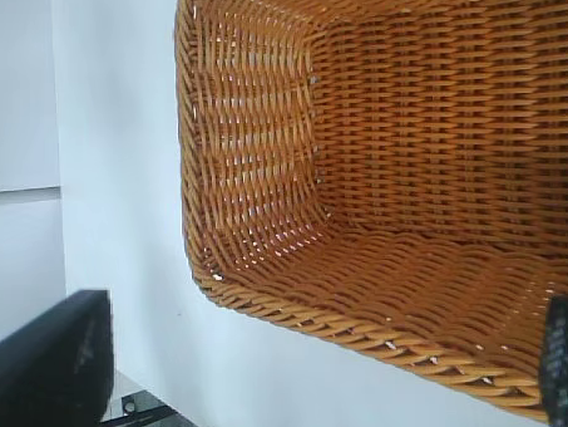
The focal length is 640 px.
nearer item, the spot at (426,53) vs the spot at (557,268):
the spot at (557,268)
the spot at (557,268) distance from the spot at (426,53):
127 mm
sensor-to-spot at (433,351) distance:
251 mm
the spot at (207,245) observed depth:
383 mm
